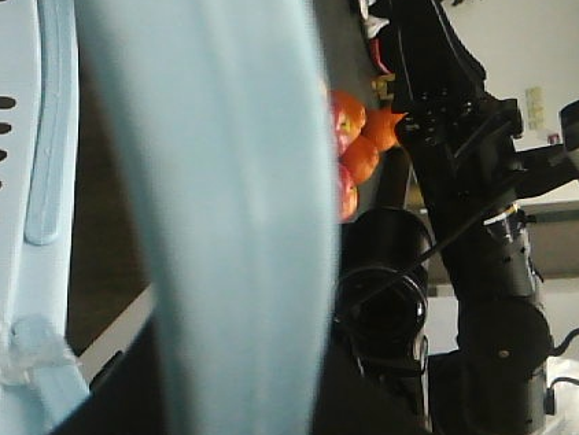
[request] Give me the depth of the basket located at x=199, y=125.
(A) 0.05 m
(B) 0.03 m
[reply] (A) 0.05 m
[request] distance from camera to point x=284, y=81?
(A) 0.06 m
(B) 0.03 m
(C) 0.09 m
(D) 0.16 m
[reply] (A) 0.06 m
[request] Which of these two is further from the camera: point x=124, y=43, point x=66, y=63?
(A) point x=66, y=63
(B) point x=124, y=43
[reply] (A) point x=66, y=63
[request] Which is farther away in this picture, point x=104, y=397 or point x=404, y=121?
(A) point x=104, y=397
(B) point x=404, y=121
[reply] (B) point x=404, y=121
[request] Is point x=290, y=224 out past 0.03 m from the camera?
(A) Yes
(B) No
[reply] (A) Yes
